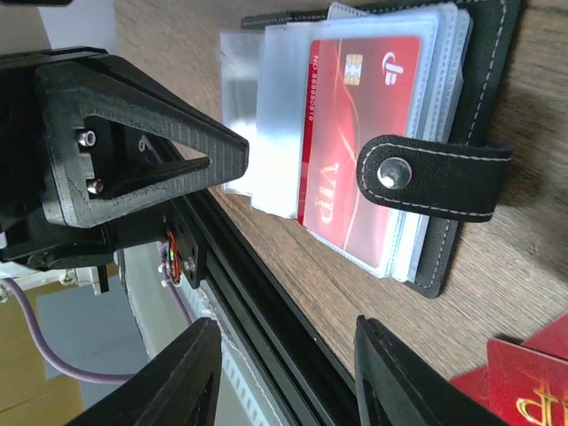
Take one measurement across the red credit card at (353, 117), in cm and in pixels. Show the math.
Real size: about 8.5 cm
Edges: (333, 243), (367, 38)
Size in the image = sqrt((367 - 333)^2 + (243 - 38)^2) = 208 px
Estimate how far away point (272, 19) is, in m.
0.18
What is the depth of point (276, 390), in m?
0.27
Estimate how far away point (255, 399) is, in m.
0.30
